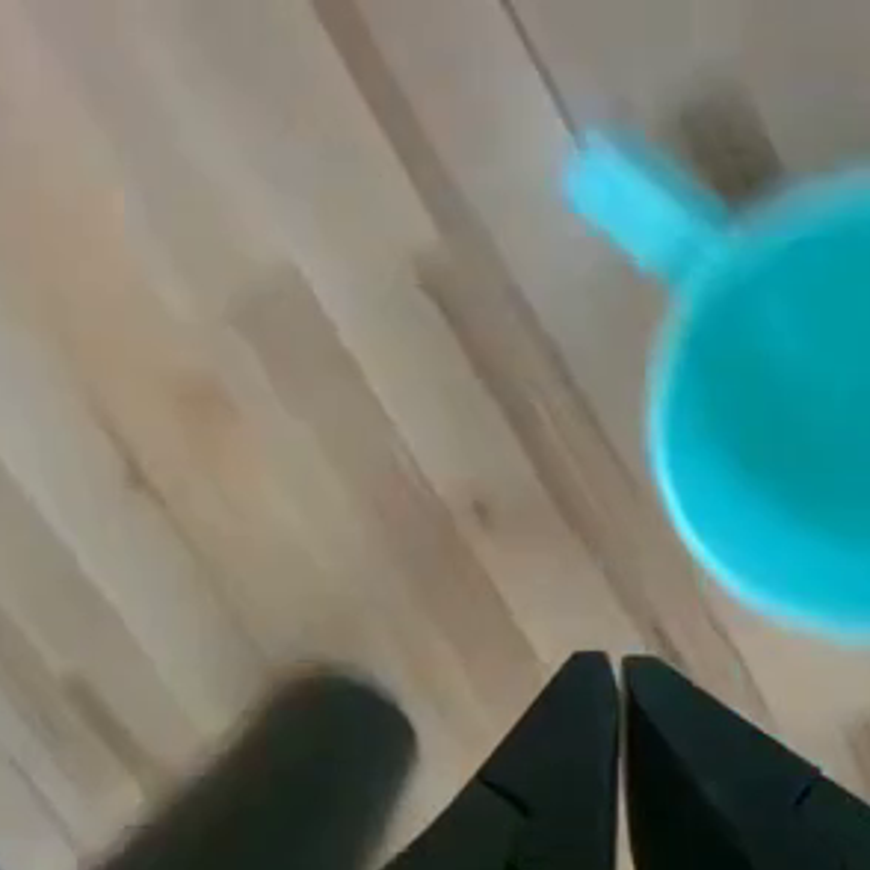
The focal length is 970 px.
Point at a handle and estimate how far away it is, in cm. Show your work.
Location: (631, 190)
Edges: (610, 234), (672, 163)
Apparent span = √((672 - 610)² + (234 - 163)²) = 94 px
True span ≈ 2.4 cm
Depth = focal length × true span / apparent span = 970 × 2.4 / 94 = 24.8 cm
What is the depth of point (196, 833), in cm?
25.4
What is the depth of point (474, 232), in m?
0.27
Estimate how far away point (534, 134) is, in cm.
25.5
